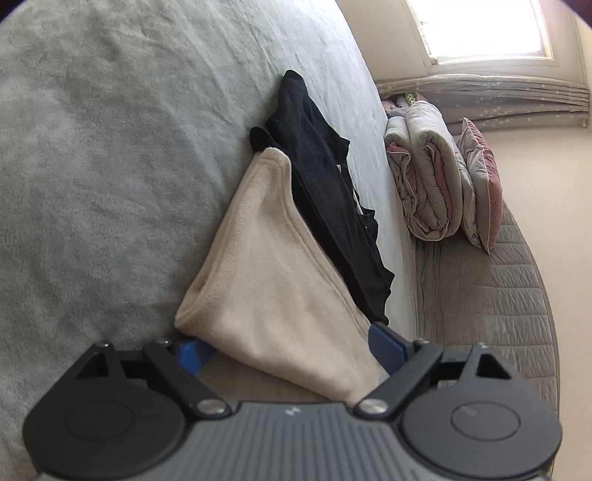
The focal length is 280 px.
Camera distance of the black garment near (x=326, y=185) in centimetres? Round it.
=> 29 cm
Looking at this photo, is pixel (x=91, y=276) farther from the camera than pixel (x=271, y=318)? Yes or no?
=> No
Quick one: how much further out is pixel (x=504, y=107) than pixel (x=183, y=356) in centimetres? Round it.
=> 148 cm
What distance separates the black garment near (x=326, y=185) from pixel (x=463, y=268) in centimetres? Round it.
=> 105 cm
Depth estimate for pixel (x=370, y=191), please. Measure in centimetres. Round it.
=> 54 cm
